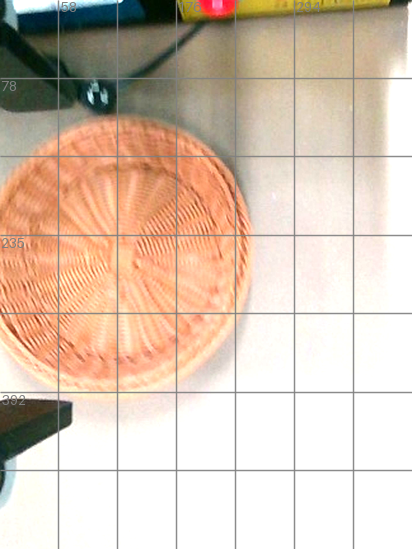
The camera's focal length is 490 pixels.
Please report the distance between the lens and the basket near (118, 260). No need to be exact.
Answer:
22 inches
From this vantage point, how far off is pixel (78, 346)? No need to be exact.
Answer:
21 inches
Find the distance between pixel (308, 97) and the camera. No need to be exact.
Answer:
22 inches
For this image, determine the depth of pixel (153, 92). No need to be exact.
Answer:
23 inches
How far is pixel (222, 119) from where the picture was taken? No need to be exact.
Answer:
22 inches
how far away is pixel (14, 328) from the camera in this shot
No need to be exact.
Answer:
21 inches
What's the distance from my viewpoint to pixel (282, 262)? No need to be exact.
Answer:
21 inches
